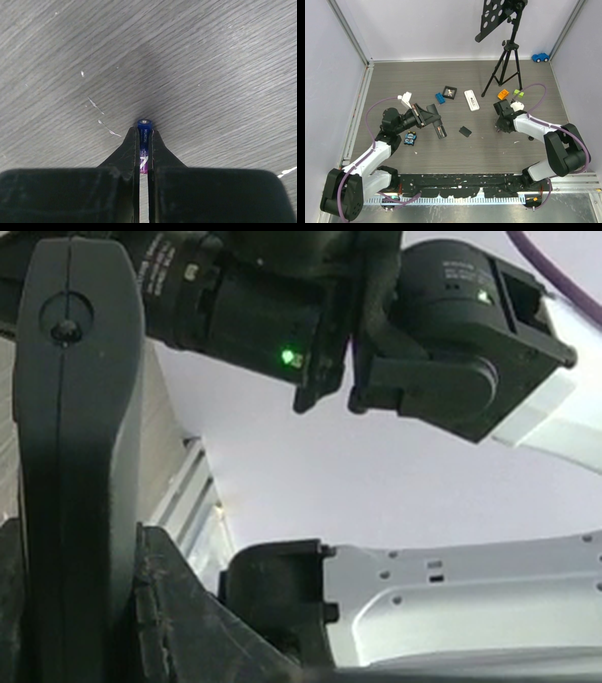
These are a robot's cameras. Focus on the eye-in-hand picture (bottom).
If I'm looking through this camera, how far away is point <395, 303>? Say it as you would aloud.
forty centimetres
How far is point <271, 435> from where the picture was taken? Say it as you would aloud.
eighty-seven centimetres
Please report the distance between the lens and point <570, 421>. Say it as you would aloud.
forty-three centimetres
